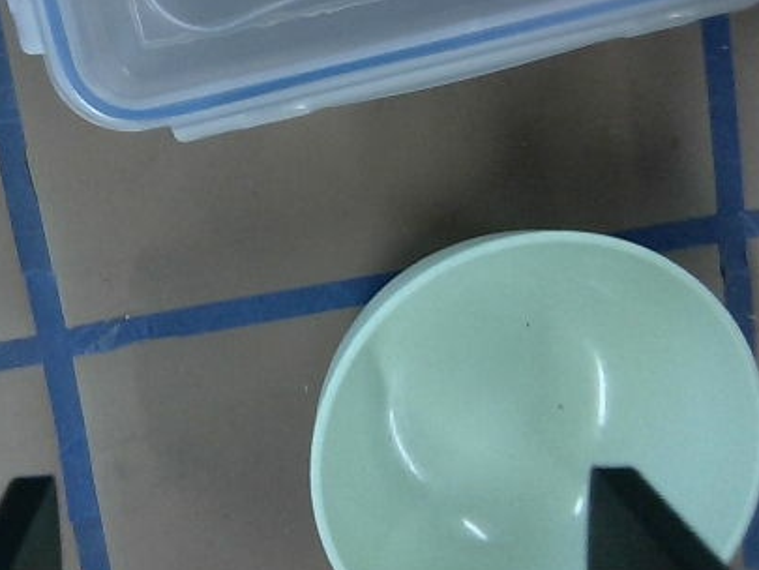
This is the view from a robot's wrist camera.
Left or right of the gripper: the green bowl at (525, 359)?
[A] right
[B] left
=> A
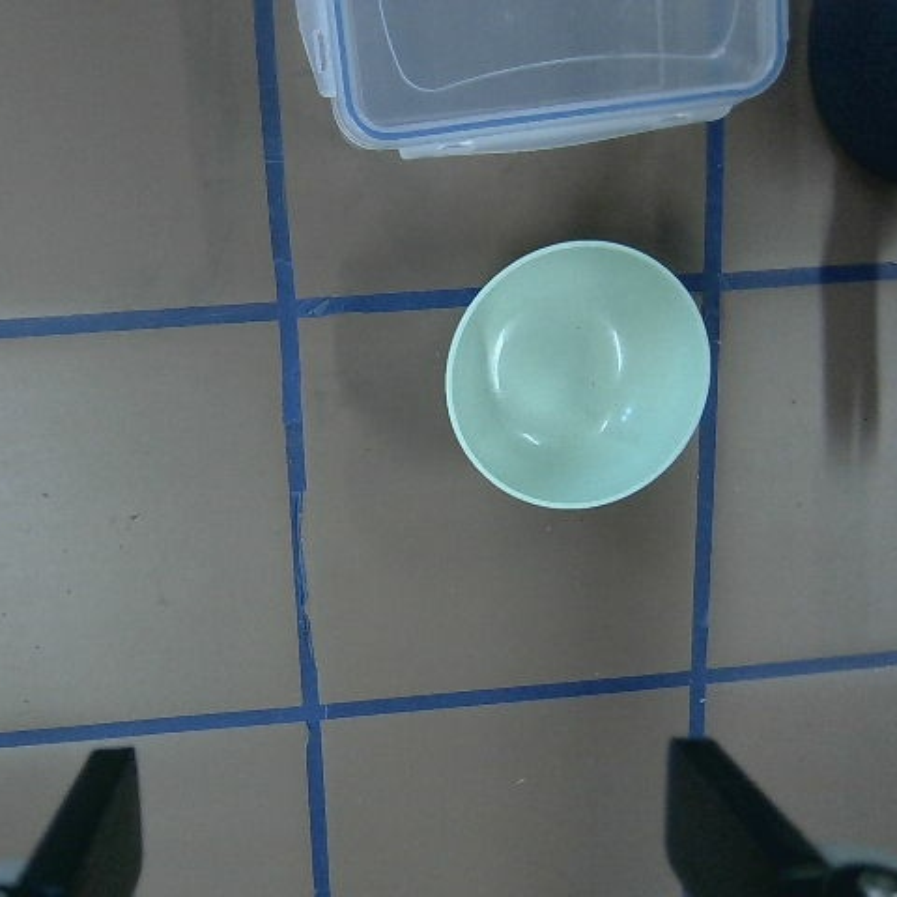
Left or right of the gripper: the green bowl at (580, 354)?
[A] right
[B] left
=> A
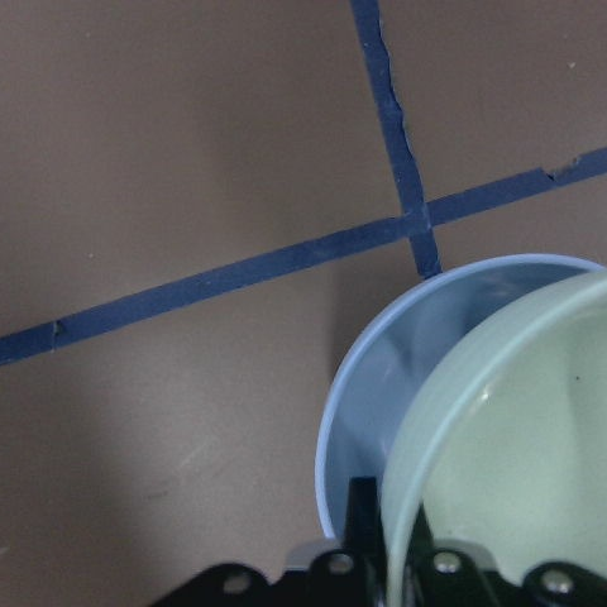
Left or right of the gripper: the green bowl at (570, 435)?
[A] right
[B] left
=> A
